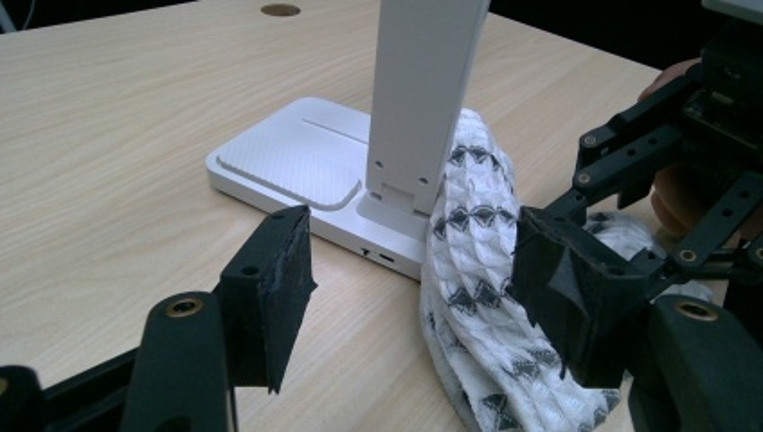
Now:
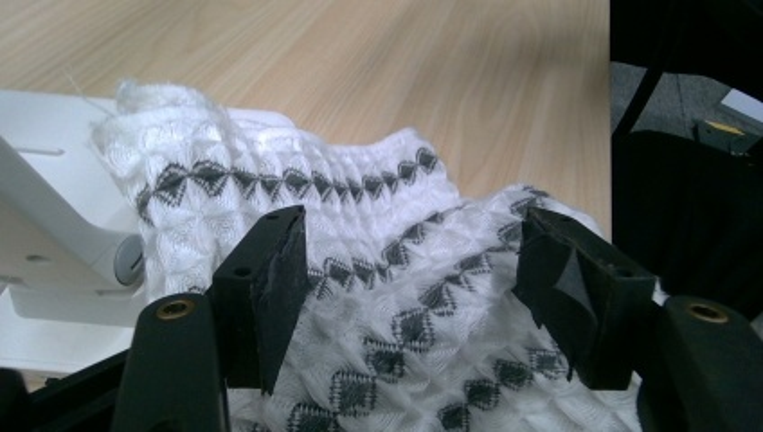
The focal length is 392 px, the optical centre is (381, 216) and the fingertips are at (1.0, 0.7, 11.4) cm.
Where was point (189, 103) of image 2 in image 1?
[474, 118]
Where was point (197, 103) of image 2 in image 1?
[477, 119]
